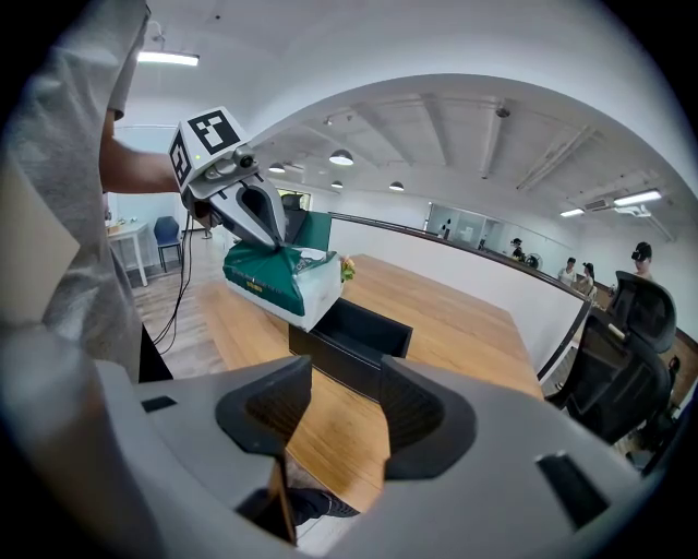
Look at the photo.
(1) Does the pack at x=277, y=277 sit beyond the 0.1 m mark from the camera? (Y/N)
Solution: Y
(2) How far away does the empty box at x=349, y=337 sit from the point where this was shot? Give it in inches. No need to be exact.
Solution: Close to 15 in.
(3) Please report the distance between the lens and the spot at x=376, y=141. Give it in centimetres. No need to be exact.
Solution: I'd estimate 401 cm.
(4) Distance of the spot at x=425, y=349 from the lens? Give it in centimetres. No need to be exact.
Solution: Maybe 39 cm.
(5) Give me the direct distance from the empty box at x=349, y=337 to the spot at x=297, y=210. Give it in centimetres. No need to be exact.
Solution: Approximately 154 cm.
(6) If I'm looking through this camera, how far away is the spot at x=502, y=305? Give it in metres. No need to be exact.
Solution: Roughly 0.74 m.
